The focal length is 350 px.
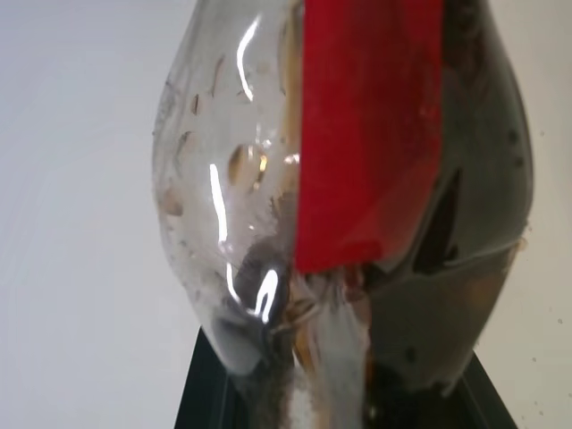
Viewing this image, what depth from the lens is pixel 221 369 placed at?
0.212ft

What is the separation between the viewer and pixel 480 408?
0.207 feet

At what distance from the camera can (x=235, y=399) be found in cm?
6.2

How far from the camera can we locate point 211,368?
6.6cm

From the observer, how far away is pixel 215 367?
0.065m
